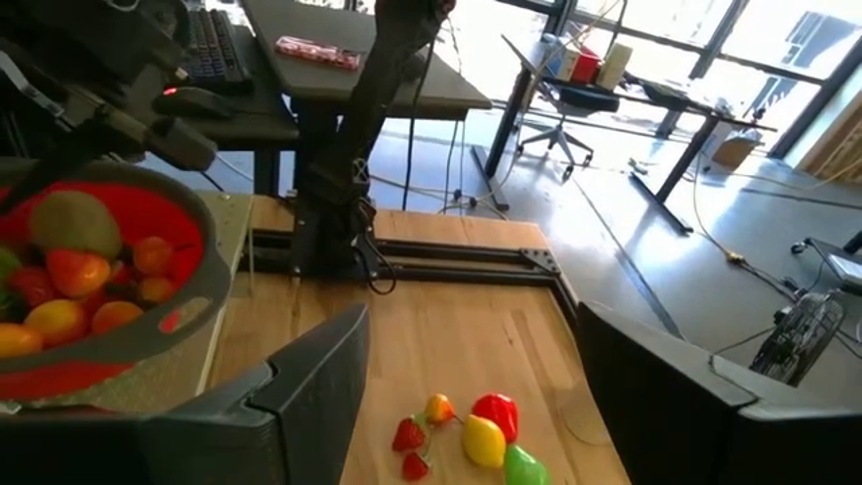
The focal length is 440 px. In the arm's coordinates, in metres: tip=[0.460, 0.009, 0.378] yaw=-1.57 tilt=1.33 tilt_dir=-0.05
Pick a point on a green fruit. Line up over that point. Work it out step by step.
Green fruit: at (73, 222)
Spot straight below the gripper: below the picture
Offset right in the picture ≈ -0.250 m
Offset up in the picture ≈ 0.180 m
Picture right, in the arm's axes = (cos(yaw), sin(yaw)) = (cos(-1.57), sin(-1.57)) = (0.001, -1.000)
Picture up, in the arm's axes = (-sin(yaw), cos(yaw)) = (1.000, 0.001)
Move = offset right * picture right + offset up * picture up = -0.250 * (0.001, -1.000) + 0.180 * (1.000, 0.001) = (0.180, 0.250) m
Target = tip + move = (0.460, 0.009) + (0.180, 0.250) = (0.640, 0.259) m
Length of the move = sqrt(0.180^2 + 0.250^2) = 0.308 m
Already lined up (within 0.02 m)? 0.308 >= 0.02, so no
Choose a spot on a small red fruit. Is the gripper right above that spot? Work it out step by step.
Small red fruit: at (408, 439)
Spot straight below the gripper: below the picture
Offset right in the picture ≈ 0.029 m
Offset up in the picture ≈ 0.181 m
Picture right, in the arm's axes = (cos(yaw), sin(yaw)) = (cos(-1.57), sin(-1.57)) = (0.001, -1.000)
Picture up, in the arm's axes = (-sin(yaw), cos(yaw)) = (1.000, 0.001)
Move = offset right * picture right + offset up * picture up = 0.029 * (0.001, -1.000) + 0.181 * (1.000, 0.001) = (0.181, -0.029) m
Target = tip + move = (0.460, 0.009) + (0.181, -0.029) = (0.641, -0.020) m
Length of the move = sqrt(0.181^2 + (-0.029)^2) = 0.183 m
Lined up (within 0.02 m)? 0.183 >= 0.02, so no
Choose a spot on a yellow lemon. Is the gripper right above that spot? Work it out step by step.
Yellow lemon: at (482, 438)
Spot straight below the gripper: below the picture
Offset right in the picture ≈ 0.108 m
Offset up in the picture ≈ 0.187 m
Picture right, in the arm's axes = (cos(yaw), sin(yaw)) = (cos(-1.57), sin(-1.57)) = (0.001, -1.000)
Picture up, in the arm's axes = (-sin(yaw), cos(yaw)) = (1.000, 0.001)
Move = offset right * picture right + offset up * picture up = 0.108 * (0.001, -1.000) + 0.187 * (1.000, 0.001) = (0.187, -0.108) m
Target = tip + move = (0.460, 0.009) + (0.187, -0.108) = (0.647, -0.099) m
Length of the move = sqrt(0.187^2 + (-0.108)^2) = 0.216 m
Lined up (within 0.02 m)? 0.216 >= 0.02, so no
